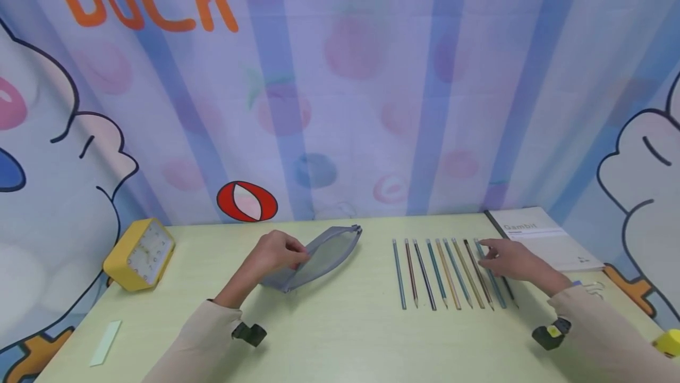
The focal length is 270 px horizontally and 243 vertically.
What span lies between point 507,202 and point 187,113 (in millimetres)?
757

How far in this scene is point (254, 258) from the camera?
1.389 ft

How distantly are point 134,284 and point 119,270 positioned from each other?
4.3 cm

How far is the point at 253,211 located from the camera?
2.208 feet

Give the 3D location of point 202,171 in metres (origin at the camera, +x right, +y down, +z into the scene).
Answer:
(-0.305, -0.049, 0.604)

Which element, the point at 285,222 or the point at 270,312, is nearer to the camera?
the point at 270,312

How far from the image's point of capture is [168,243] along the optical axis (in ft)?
2.079

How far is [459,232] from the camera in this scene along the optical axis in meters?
0.661

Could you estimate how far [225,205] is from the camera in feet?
2.166

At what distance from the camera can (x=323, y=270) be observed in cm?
52.7

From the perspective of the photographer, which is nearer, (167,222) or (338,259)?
(338,259)

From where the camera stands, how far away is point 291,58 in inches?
18.41

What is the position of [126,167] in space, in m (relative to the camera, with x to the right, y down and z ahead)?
(-0.461, -0.058, 0.592)

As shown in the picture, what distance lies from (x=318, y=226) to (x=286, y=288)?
246 mm

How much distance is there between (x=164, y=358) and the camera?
1.137ft

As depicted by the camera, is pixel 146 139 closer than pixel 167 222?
Yes

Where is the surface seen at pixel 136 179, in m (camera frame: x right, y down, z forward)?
(-0.453, -0.030, 0.609)

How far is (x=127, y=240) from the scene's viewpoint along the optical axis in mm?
535

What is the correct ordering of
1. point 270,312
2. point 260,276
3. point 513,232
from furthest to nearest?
point 513,232, point 270,312, point 260,276

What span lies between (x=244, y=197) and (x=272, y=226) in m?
0.111

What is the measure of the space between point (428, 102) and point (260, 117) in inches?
12.61

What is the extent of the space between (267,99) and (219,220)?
37.0 centimetres

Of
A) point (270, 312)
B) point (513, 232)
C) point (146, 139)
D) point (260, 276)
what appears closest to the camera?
point (260, 276)
